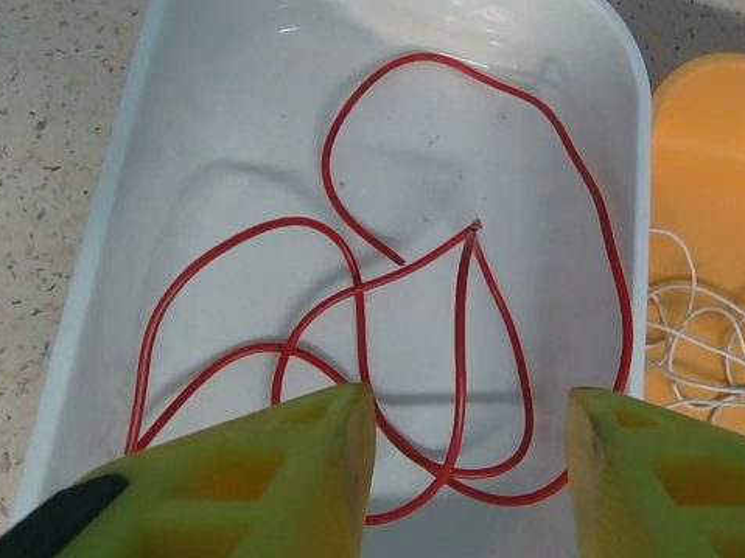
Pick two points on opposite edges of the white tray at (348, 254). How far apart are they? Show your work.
Physical size ≈ 16.4 cm
Edges: (96, 189), (644, 331)
Size in pixels = sqrt((644 - 96)^2 + (331 - 189)^2) = 566 px
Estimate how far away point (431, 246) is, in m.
0.24
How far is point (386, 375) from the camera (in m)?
0.23
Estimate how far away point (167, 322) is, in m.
0.21
